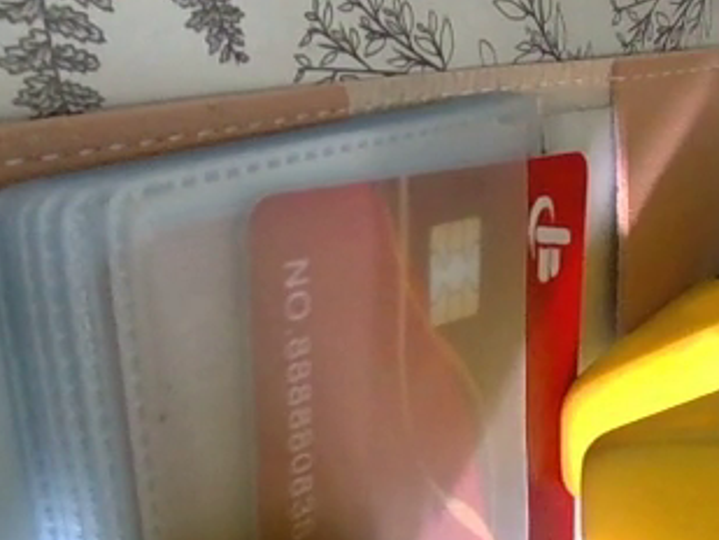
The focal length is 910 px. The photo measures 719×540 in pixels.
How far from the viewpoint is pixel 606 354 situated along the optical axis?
12.3 centimetres

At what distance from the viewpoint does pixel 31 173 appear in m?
0.08

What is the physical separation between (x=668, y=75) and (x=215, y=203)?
0.09m

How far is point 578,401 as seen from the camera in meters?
0.12

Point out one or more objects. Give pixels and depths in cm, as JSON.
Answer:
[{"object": "red credit card", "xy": [552, 327], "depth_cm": 11.3}]

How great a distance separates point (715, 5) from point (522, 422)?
8.4cm

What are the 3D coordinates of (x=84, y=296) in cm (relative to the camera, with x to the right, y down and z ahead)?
(-2.1, 0.2, 7.0)

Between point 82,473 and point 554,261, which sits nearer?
point 82,473

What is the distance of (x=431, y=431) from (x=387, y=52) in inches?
1.70

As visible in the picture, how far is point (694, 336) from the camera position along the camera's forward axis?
0.12 meters

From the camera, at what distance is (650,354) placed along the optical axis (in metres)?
0.12

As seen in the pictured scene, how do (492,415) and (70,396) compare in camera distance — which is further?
(492,415)

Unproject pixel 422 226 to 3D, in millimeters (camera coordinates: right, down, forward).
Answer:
(6, -4, 93)

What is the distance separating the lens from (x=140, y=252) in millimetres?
72

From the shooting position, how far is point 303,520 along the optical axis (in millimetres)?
88

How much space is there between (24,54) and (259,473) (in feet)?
0.14

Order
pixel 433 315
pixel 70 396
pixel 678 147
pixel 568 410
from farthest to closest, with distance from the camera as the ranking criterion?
1. pixel 678 147
2. pixel 568 410
3. pixel 433 315
4. pixel 70 396

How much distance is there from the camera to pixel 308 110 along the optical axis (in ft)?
0.32
